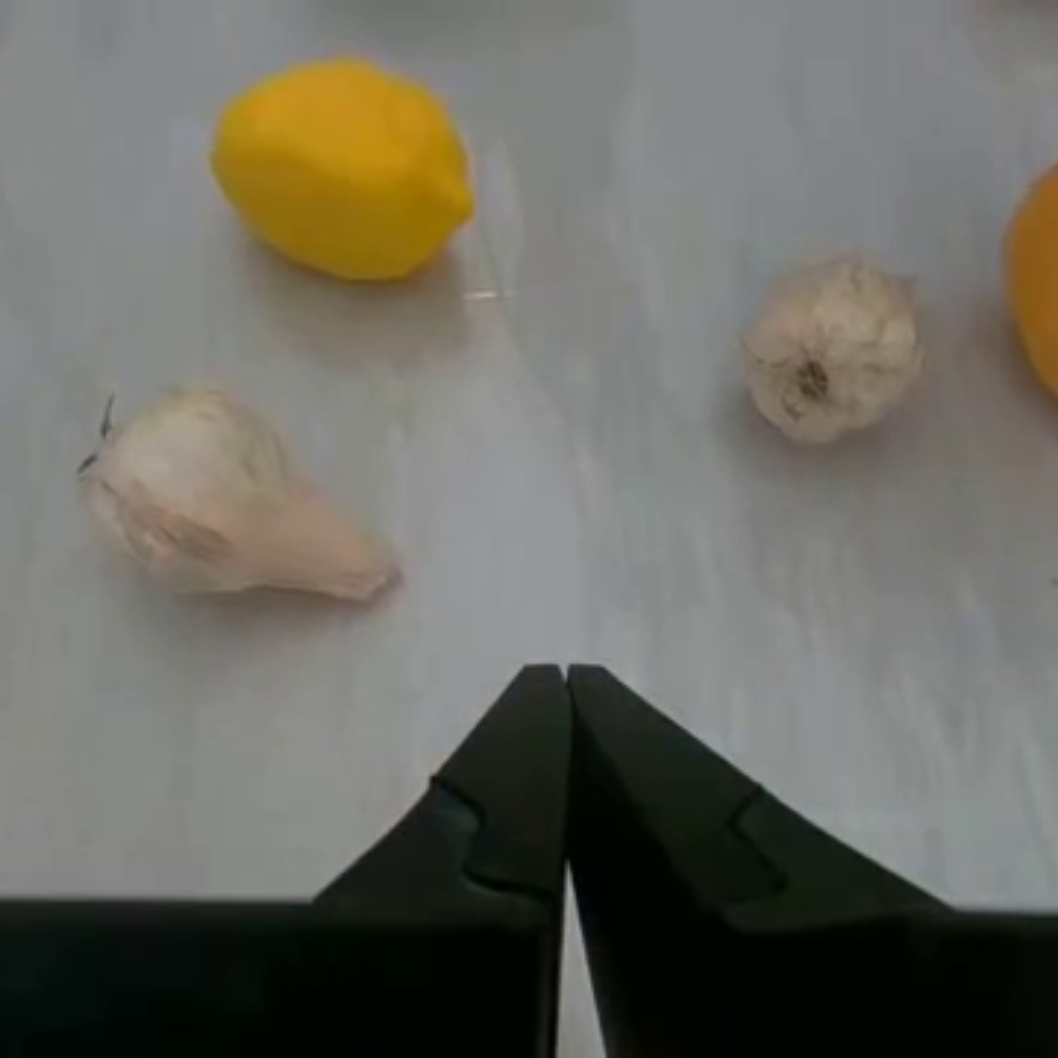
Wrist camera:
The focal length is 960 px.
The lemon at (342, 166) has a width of 2 inches.
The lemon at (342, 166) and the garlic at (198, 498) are 4 inches apart.
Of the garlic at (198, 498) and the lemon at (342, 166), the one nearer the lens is the garlic.
